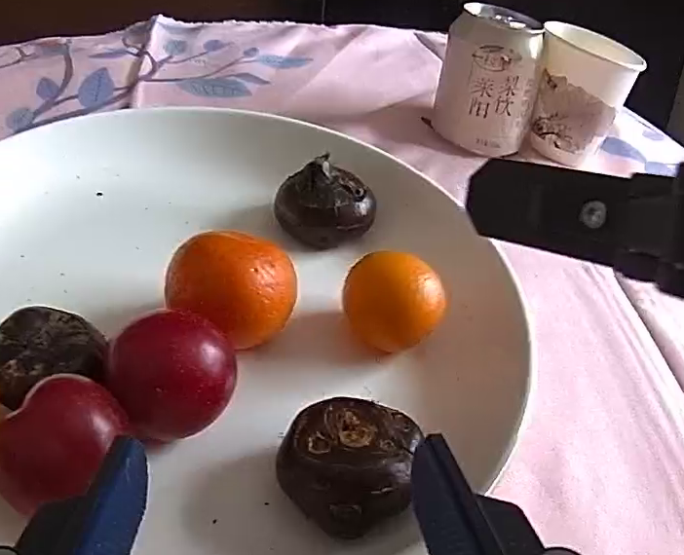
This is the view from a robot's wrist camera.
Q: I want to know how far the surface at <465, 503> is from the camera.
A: 0.094 m or so.
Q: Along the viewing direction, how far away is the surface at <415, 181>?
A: I'd estimate 0.275 m.
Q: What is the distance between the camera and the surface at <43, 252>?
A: Maybe 0.237 m.
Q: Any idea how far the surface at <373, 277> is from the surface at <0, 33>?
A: Approximately 0.979 m.
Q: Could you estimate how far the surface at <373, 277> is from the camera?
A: 0.212 m or so.
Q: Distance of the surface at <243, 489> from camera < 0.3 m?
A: yes
